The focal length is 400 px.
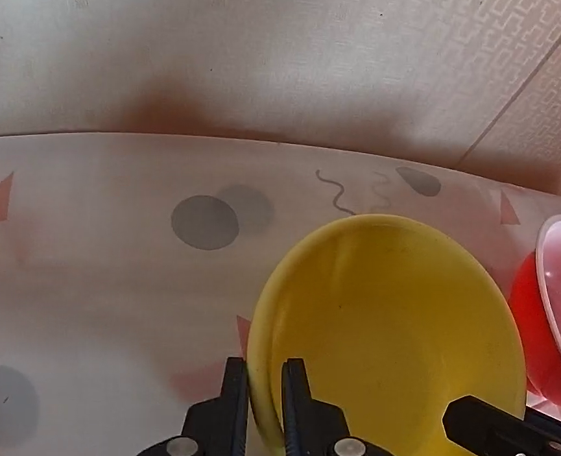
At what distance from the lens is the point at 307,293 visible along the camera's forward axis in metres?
0.157

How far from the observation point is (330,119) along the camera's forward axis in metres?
0.249

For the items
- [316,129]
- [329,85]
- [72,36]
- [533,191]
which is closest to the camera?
[72,36]

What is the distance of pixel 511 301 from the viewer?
18.4 cm

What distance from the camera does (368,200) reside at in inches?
8.58

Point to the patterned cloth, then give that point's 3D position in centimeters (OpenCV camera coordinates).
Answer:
(19, 305), at (-10.5, 2.9, 13.4)

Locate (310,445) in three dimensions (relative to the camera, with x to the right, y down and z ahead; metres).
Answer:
(0.007, 0.047, 0.078)

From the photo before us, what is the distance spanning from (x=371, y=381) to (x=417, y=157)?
20.3 centimetres

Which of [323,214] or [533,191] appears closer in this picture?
[323,214]

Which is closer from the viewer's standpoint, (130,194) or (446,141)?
(130,194)

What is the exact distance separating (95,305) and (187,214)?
0.196ft

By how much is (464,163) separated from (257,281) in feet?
0.812

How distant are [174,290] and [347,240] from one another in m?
0.073

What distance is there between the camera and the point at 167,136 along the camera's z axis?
203 mm

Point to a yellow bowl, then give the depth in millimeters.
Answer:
(395,332), 170 millimeters

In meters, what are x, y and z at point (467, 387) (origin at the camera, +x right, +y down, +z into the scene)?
(0.084, 0.069, 0.153)

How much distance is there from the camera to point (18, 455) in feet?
0.343

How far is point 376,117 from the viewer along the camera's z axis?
0.255 m

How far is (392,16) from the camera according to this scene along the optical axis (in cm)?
18.7
